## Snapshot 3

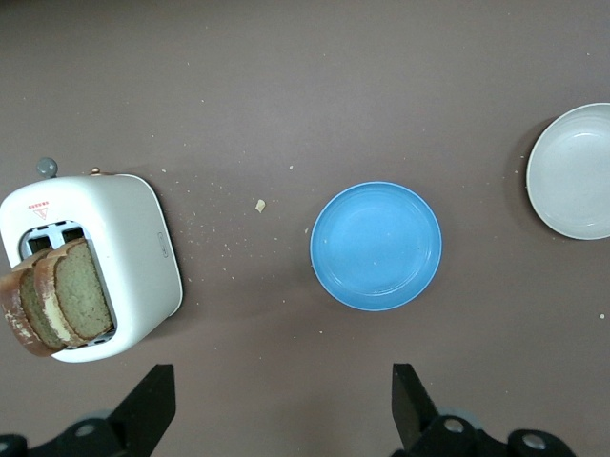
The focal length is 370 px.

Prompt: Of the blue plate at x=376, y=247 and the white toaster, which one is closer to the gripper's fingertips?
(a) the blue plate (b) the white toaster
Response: b

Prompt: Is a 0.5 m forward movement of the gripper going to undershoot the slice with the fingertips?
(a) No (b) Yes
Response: a

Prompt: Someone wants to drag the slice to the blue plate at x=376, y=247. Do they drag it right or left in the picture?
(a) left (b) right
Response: b

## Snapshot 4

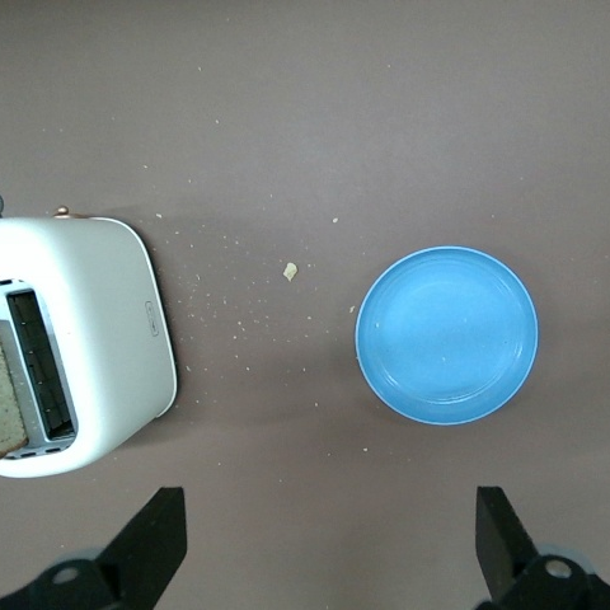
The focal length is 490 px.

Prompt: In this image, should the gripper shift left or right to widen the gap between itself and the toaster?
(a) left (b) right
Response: b

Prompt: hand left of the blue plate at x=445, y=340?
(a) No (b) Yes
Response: b

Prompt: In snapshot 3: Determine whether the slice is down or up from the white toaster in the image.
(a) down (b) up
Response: a

